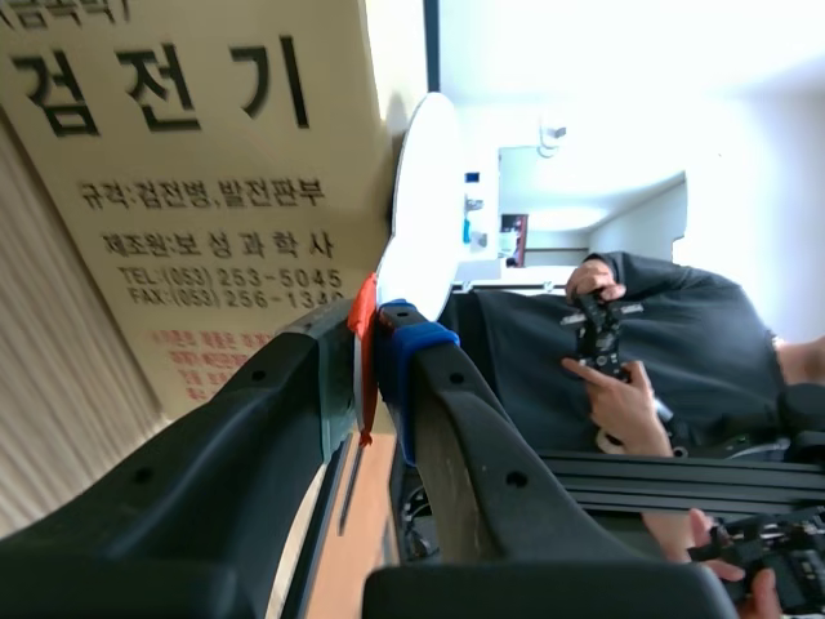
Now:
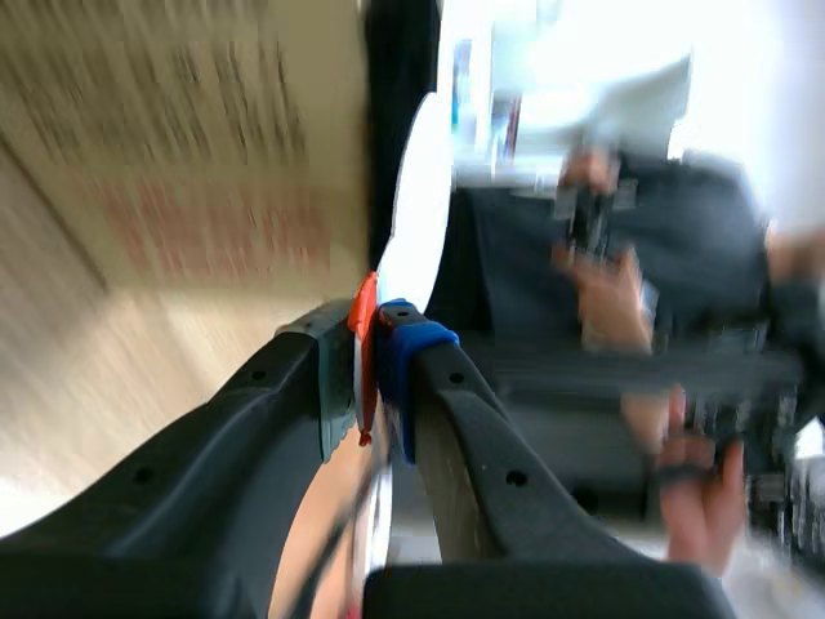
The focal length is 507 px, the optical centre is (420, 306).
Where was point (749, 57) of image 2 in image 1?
[741, 176]
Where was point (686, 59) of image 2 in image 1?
[682, 176]
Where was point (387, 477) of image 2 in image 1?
hidden
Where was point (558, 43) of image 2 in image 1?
[562, 163]
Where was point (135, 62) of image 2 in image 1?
[219, 246]
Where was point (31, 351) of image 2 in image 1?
[97, 473]
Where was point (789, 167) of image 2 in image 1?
[793, 275]
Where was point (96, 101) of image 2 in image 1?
[183, 271]
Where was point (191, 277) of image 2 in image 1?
hidden
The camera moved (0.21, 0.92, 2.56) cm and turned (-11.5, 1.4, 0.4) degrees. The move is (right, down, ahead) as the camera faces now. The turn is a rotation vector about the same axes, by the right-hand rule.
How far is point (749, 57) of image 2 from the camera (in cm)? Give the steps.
Match in image 1: (741, 176)
Lens distortion: small
Without the rotation = (741, 176) rotated by (11.5, -1.4, -0.4) degrees = (746, 61)
Shift in y = 61 - 57 = 4 px, too small to triangulate
Estimated depth ≈ 208.9 cm
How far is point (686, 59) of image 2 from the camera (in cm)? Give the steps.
Match in image 1: (682, 176)
Lens distortion: small
Without the rotation = (682, 176) rotated by (11.5, -1.4, -0.4) degrees = (684, 61)
Shift in x = 684 - 686 = -2 px, too small to triangulate
Estimated depth ≈ 215.9 cm
